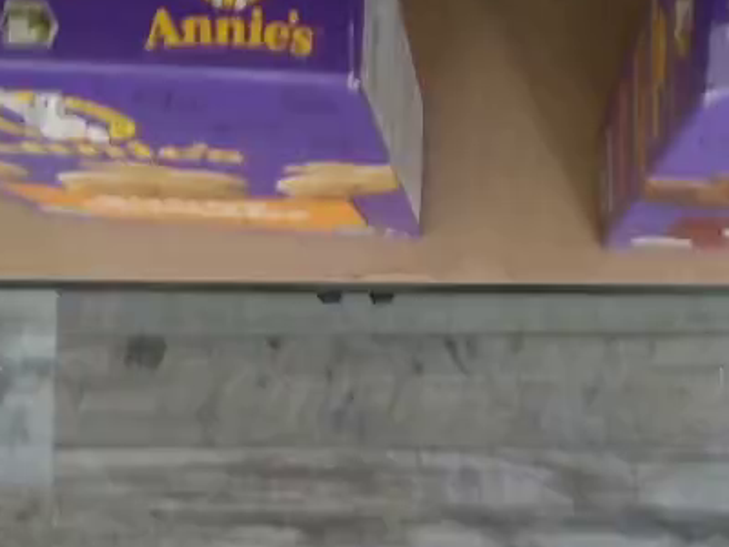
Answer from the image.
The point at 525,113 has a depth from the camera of 40.6 centimeters.
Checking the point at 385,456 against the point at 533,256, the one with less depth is the point at 533,256.
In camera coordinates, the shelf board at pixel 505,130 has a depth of 40.6 centimeters.
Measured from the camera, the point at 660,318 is 45.8 centimeters away.
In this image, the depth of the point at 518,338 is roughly 46.4 centimeters.
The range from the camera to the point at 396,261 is 40.6 centimeters.
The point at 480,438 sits 46.1 centimeters from the camera.
